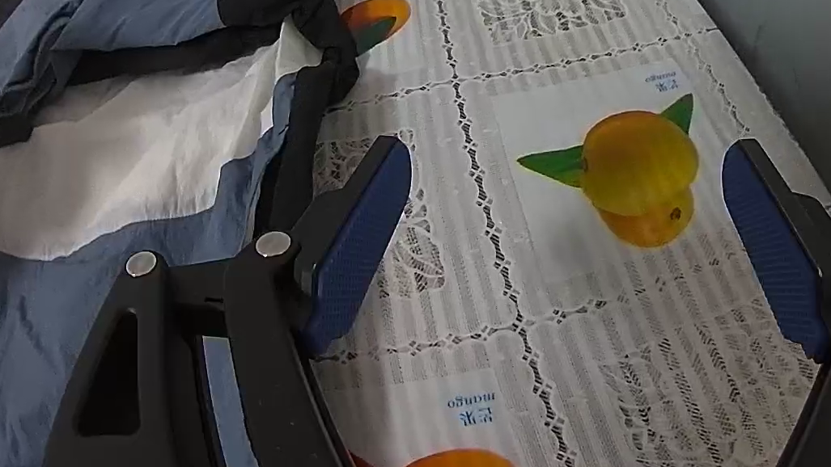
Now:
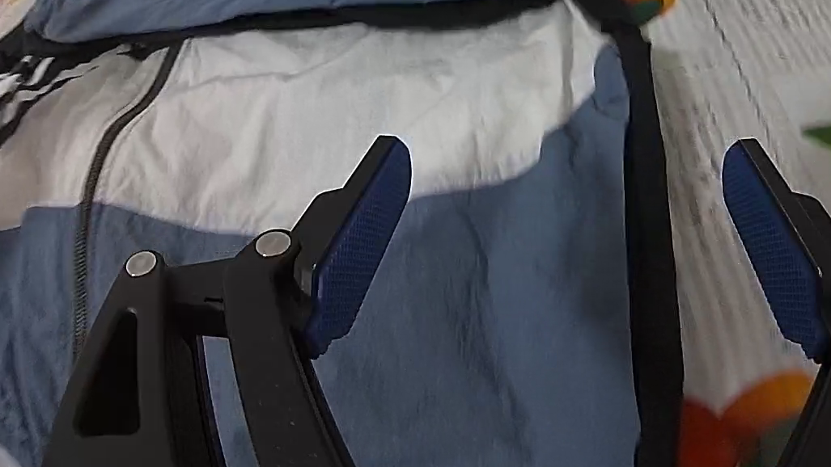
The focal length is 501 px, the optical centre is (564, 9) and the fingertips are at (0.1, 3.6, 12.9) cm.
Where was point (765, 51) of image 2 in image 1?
[496, 65]
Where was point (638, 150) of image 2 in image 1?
[278, 187]
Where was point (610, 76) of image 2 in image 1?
[281, 107]
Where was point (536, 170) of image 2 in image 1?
[217, 202]
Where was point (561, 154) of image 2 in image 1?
[230, 188]
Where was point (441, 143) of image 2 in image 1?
[151, 176]
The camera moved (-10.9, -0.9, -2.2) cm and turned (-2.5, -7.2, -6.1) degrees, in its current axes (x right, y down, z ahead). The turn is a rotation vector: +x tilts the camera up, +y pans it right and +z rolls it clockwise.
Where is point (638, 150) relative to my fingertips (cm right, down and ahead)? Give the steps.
In image 1: (278, 187)
Lens distortion: too large to triangulate
Depth ≈ 17.4 cm
Right of the camera ≈ 2.7 cm
Down from the camera ≈ 5.1 cm
Offset = (right, down, depth) − fingertips = (2.7, 5.1, 17.4) − (0.1, 3.6, 12.9) = (2.6, 1.5, 4.5) cm
Between the fingers? no
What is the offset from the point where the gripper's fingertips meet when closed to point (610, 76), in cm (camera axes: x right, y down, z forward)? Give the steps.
In image 1: (281, 107)
Lens distortion: too large to triangulate
Depth ≈ 21.6 cm
Right of the camera = (x − centre x) × depth ÷ focal length = (610 − 564) × 21.6 ÷ 501 = 2.0 cm
Down from the camera = (y − centre y) × depth ÷ focal length = (76 − 9) × 21.6 ÷ 501 = 2.9 cm
Offset = (right, down, depth) − fingertips = (2.0, 2.9, 21.6) − (0.1, 3.6, 12.9) = (1.9, -0.7, 8.7) cm
Between the fingers? no
